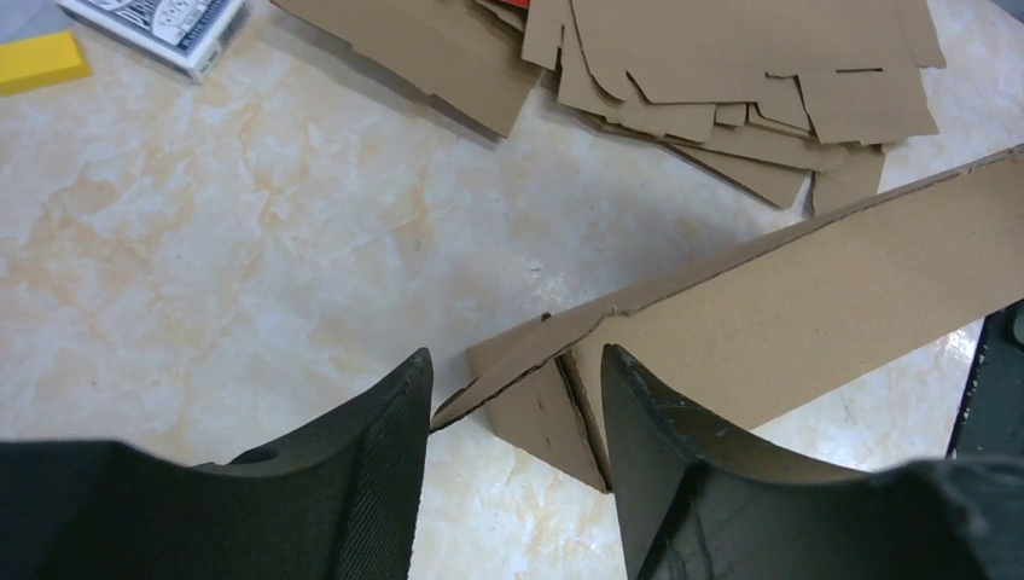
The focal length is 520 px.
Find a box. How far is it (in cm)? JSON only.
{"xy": [766, 325], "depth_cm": 18.8}
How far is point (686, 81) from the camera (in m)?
0.403
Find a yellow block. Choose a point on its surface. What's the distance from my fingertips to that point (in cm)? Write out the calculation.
Where the fingertips would meet: at (520, 358), depth ≈ 14.9 cm
Yellow block: at (40, 61), depth ≈ 31.6 cm
Ahead = object depth - fingertip depth = 31.6 - 14.9 = 16.7 cm
Right of the fingertips ≈ -29.4 cm
Down from the fingertips ≈ -15.9 cm
Total distance = sqrt(ahead^2 + right^2 + down^2) = sqrt(16.7^2 + (-29.4)^2 + (-15.9)^2) = 37.4 cm
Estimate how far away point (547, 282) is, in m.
0.371
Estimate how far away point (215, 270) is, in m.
0.325
